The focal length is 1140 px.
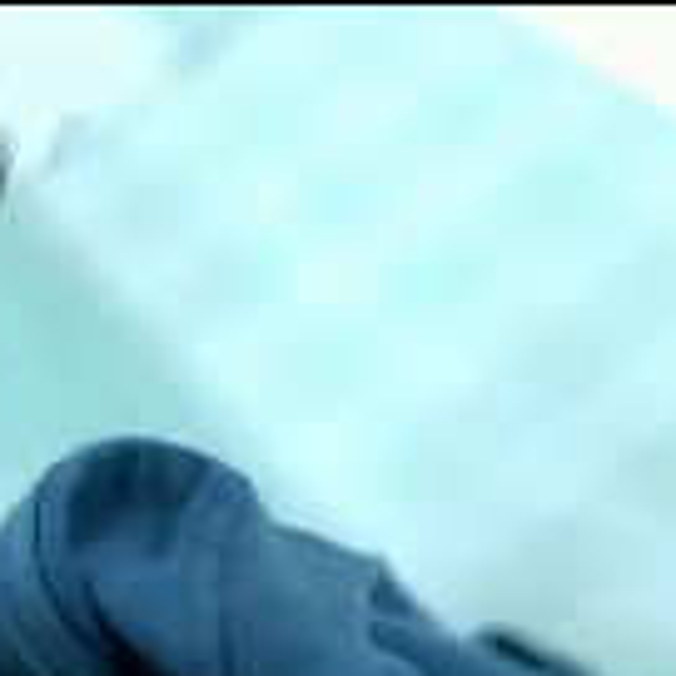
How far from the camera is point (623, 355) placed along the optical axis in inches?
20.74

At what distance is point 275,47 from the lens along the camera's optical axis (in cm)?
67.7

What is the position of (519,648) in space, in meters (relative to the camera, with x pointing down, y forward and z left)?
(0.130, 0.470, -0.076)

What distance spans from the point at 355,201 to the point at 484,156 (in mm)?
69

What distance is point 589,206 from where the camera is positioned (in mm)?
572

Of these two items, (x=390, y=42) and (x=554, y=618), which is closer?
(x=554, y=618)

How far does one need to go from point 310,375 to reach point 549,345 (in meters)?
0.11

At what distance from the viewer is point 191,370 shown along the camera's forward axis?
583 mm

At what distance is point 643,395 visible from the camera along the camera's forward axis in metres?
0.52

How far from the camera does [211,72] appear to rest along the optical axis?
681 mm

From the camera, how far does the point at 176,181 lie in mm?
648

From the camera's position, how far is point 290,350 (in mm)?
574

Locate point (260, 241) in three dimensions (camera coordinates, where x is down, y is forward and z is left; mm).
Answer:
(-51, 613, 41)

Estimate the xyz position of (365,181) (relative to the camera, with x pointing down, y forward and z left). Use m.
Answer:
(-0.081, 0.614, -0.014)

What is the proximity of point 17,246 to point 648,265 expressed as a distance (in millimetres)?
346

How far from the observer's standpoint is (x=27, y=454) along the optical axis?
22.97 inches

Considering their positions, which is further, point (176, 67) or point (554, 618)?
point (176, 67)

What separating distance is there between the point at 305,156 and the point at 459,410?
0.18 m

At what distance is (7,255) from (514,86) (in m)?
0.29

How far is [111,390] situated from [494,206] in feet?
0.71
